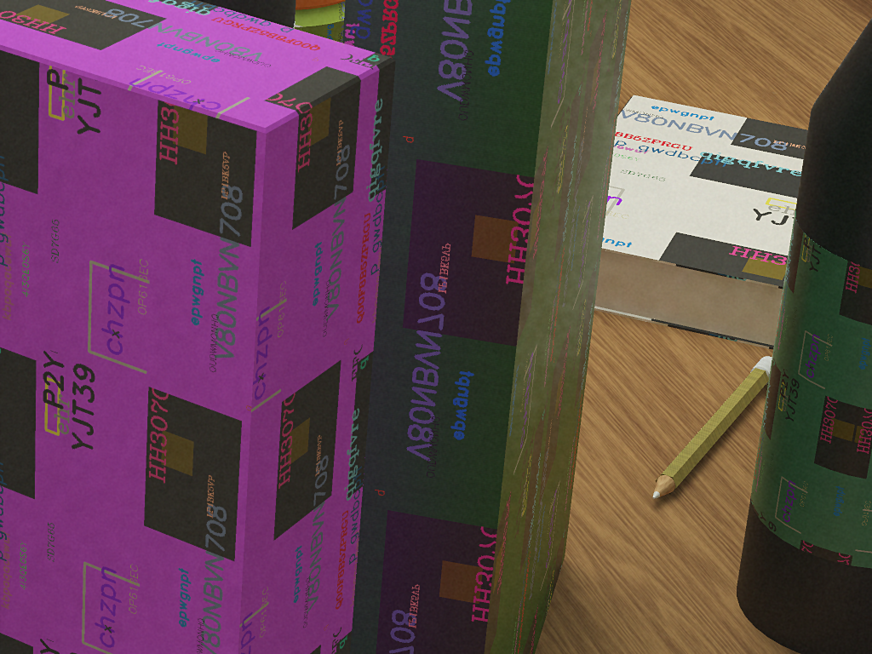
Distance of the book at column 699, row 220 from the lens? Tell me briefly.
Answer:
Estimated at 116.4 cm.
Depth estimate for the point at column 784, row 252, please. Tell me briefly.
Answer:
Approximately 114.2 cm.
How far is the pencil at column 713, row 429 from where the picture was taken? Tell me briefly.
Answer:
The depth is 104.5 cm.
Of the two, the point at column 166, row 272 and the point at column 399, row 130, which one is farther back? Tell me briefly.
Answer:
The point at column 399, row 130 is deeper.
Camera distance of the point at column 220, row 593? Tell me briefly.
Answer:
The depth is 60.1 cm.
